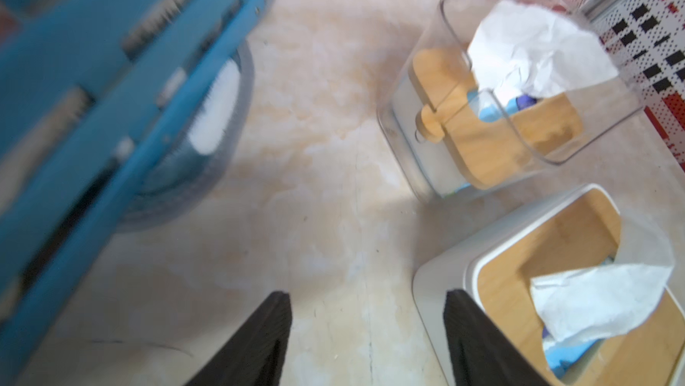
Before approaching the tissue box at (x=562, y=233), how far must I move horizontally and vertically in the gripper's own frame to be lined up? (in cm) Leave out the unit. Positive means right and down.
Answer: 14.1, 4.0
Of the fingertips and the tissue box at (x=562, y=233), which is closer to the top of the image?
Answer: the tissue box at (x=562, y=233)
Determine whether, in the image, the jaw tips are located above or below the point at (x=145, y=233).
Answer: below
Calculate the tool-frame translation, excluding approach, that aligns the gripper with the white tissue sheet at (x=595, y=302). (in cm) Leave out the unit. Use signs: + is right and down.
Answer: 13.5, 5.0
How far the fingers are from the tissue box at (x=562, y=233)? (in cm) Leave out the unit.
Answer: 16.7
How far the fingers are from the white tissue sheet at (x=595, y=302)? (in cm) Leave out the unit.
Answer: 14.8
